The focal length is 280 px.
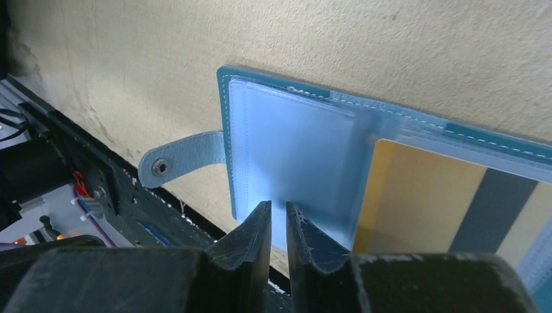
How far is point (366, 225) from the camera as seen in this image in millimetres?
123

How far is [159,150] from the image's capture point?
138 mm

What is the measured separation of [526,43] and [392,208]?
6.6cm

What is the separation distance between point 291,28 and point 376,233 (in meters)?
0.093

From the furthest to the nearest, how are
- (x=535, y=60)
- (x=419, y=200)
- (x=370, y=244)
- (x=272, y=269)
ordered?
(x=272, y=269)
(x=370, y=244)
(x=419, y=200)
(x=535, y=60)

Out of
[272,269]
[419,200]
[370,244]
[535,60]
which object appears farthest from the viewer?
[272,269]

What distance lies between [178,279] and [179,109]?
16.8cm

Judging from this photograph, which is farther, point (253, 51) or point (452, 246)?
point (253, 51)

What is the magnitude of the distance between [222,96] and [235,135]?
2.1cm

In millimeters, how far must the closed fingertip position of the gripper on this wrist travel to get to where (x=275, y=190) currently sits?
11

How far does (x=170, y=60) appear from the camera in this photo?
166 millimetres

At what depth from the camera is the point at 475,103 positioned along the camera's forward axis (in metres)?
0.089

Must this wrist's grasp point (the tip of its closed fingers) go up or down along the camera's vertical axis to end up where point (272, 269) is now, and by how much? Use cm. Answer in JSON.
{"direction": "down", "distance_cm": 5.3}

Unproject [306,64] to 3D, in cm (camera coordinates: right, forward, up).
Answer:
(1.0, 11.7, 4.0)

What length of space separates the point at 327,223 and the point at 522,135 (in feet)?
0.275

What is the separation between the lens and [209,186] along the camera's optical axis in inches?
8.03

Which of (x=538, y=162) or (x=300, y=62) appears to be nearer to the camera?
(x=538, y=162)

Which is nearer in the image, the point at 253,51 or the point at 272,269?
the point at 253,51

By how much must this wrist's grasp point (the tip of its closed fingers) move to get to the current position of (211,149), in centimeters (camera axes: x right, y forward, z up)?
(-3.8, 1.4, 3.3)

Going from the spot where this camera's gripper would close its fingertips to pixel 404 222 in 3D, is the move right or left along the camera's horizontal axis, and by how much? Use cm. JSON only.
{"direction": "right", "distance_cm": 5.1}

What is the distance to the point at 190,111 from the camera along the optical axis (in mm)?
177

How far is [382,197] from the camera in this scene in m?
0.113

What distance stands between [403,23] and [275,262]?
164 mm

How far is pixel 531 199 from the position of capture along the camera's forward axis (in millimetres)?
85

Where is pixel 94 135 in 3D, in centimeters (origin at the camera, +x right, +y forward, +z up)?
(-19.3, 28.9, 2.6)

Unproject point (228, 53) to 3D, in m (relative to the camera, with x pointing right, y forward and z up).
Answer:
(-0.026, 0.138, 0.053)

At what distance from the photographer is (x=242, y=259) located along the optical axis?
0.237 feet
